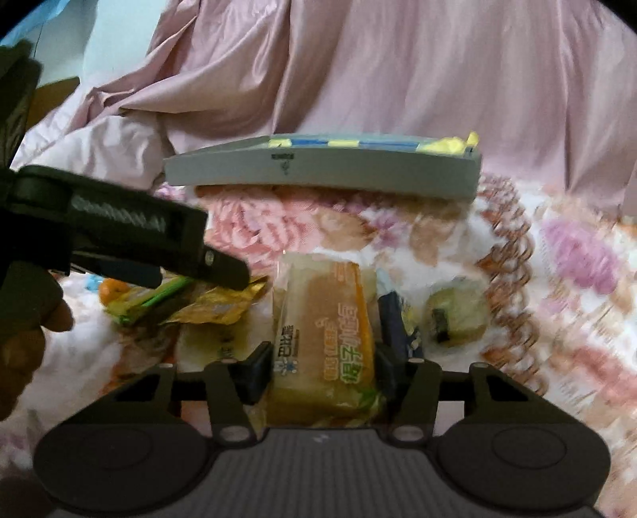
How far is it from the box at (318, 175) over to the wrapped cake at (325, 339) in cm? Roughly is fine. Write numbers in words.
Sixteen centimetres
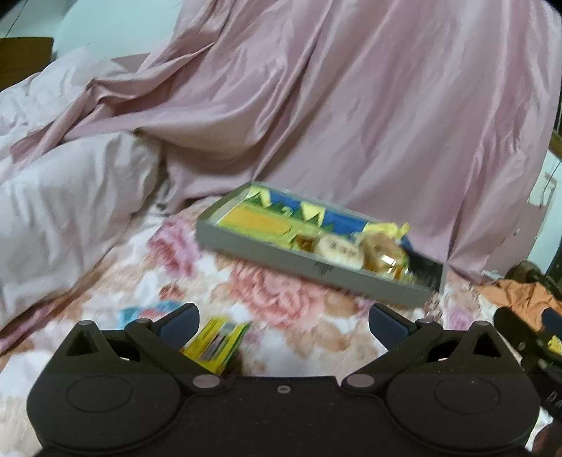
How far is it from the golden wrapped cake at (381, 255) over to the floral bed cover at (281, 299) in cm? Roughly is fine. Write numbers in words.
Sixteen centimetres
